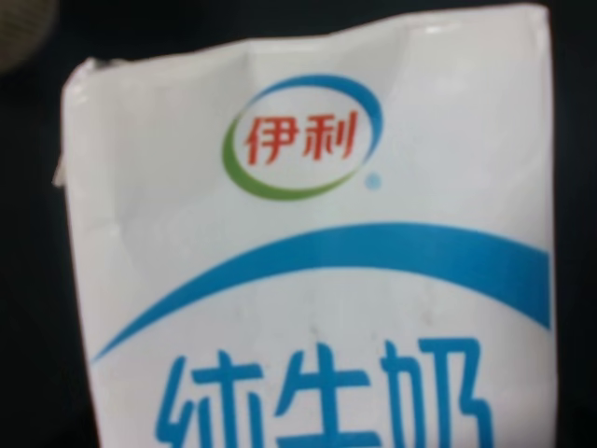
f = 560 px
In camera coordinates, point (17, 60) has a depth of 22 centimetres.
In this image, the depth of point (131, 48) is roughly 22 centimetres.
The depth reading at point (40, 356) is 24 centimetres.
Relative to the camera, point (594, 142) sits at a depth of 24 centimetres.
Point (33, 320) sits 24 centimetres from the camera.
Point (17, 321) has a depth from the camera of 24 centimetres.
